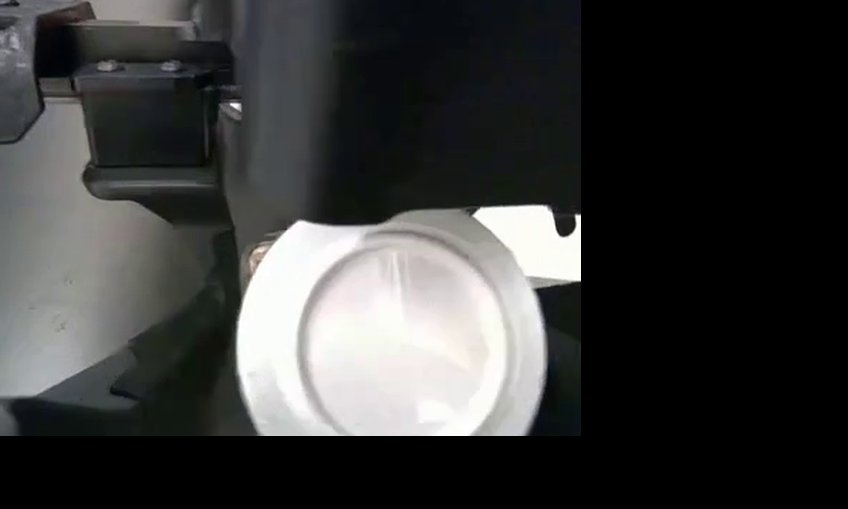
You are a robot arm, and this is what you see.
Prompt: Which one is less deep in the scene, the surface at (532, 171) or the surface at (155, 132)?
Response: the surface at (532, 171)

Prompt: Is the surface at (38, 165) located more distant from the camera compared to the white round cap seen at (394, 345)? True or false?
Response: true

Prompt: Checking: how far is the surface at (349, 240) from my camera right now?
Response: 6.2 cm

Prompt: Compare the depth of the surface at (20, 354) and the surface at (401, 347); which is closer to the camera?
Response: the surface at (401, 347)

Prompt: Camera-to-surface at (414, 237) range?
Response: 6.4 cm

